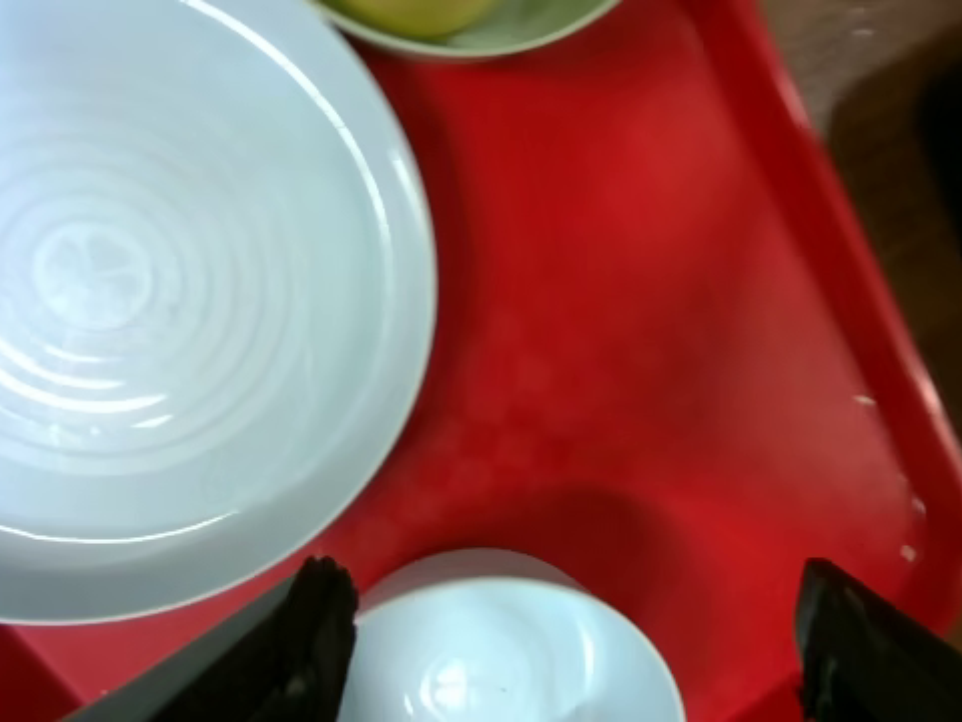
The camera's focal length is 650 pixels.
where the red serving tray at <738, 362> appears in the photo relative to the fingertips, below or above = Above
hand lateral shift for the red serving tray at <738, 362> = Right: 57 millimeters
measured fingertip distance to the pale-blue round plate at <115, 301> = 161 millimeters
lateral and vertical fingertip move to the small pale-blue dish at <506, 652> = Left: 23 millimeters, then down: 113 millimeters
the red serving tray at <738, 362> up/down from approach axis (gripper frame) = Down: 27 millimeters
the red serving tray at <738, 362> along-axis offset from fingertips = 133 millimeters
